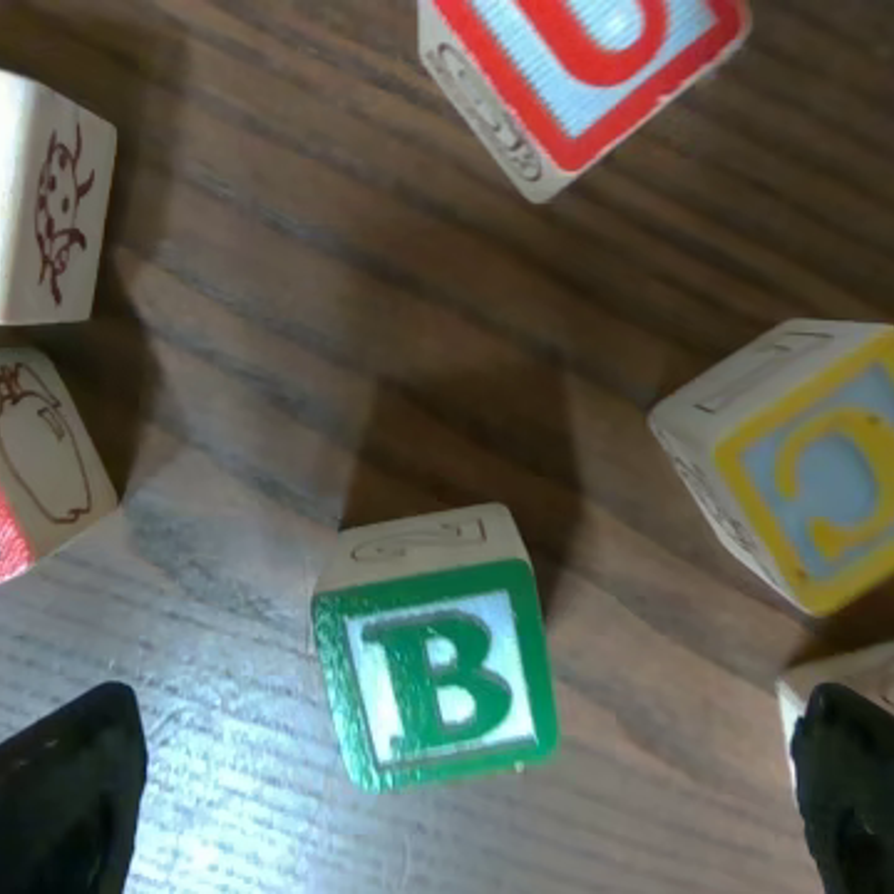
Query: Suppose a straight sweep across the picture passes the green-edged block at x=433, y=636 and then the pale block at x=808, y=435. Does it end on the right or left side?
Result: right
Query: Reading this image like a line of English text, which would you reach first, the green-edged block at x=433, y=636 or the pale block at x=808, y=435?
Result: the green-edged block
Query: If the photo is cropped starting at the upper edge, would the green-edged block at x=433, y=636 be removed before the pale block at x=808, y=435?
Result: no
